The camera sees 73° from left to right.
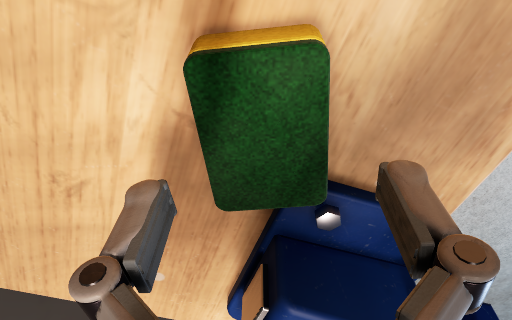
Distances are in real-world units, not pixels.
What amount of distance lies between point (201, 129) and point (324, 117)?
6.0cm

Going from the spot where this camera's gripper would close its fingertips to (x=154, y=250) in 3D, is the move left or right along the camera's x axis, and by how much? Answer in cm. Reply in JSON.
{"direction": "left", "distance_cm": 3.6}

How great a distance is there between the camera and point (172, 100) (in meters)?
0.196

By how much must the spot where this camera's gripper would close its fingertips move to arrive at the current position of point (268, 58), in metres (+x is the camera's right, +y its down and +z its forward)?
(0.000, -0.052, 0.029)

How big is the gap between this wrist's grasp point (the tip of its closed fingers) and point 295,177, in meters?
0.070

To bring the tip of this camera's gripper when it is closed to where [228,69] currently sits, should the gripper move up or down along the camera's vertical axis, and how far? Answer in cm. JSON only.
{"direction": "up", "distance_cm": 4.9}

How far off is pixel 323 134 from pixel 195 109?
63 millimetres

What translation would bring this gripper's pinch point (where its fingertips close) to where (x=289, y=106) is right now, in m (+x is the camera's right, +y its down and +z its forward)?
(0.010, -0.034, 0.042)

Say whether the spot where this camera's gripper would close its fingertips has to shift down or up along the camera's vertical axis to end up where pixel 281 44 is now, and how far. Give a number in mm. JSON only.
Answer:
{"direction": "up", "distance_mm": 58}

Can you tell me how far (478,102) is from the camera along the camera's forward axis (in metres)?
0.195

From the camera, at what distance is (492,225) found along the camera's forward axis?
151.8cm

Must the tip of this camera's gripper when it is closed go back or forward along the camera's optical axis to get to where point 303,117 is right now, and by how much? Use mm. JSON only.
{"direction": "forward", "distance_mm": 46}

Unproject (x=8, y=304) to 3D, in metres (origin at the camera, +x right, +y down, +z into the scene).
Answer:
(-0.300, 0.175, 0.420)

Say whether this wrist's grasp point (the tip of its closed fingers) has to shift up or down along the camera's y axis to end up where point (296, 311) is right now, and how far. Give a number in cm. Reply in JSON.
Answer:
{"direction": "down", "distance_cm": 7.7}

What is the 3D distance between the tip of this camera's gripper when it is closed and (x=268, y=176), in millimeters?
68

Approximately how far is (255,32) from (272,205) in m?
0.094

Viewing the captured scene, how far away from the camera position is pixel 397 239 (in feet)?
0.328

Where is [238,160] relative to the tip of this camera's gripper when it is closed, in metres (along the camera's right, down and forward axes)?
(-0.015, -0.009, 0.061)

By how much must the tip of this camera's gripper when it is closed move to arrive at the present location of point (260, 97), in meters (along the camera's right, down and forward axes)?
(-0.004, -0.038, 0.040)

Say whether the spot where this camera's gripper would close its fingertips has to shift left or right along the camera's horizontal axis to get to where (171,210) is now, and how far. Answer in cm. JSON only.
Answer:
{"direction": "left", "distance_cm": 3.5}
